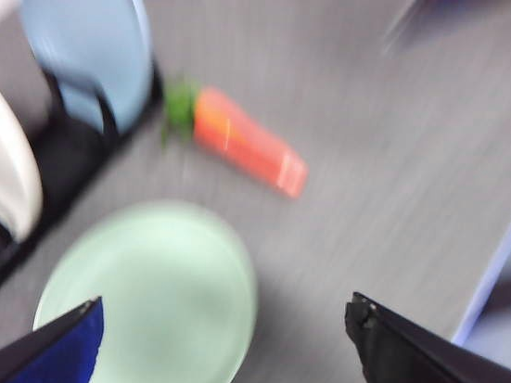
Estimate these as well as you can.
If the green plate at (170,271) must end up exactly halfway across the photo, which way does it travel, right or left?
right

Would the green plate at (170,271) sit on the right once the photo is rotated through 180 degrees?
yes

